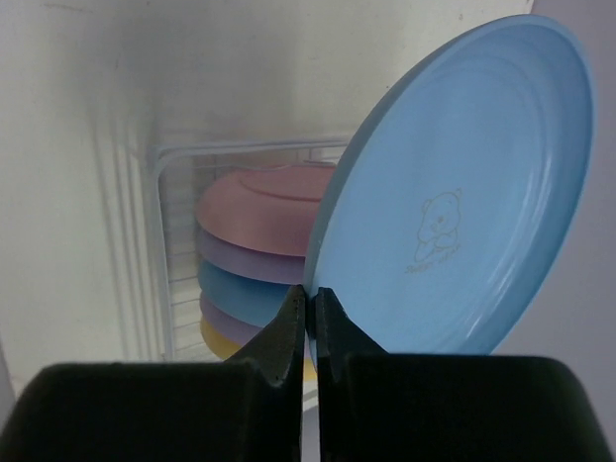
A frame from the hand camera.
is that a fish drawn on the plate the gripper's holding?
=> no, it's a bear
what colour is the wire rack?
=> the wire rack is white.
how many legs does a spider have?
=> a spider has eight legs.
From the viewpoint of this shot, is the pink plate at <269, 207> under 60cm away?
=> yes
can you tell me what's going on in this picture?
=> a black gripper is holding a plate with a little drawing on it above a wire rack of colourful dishes.
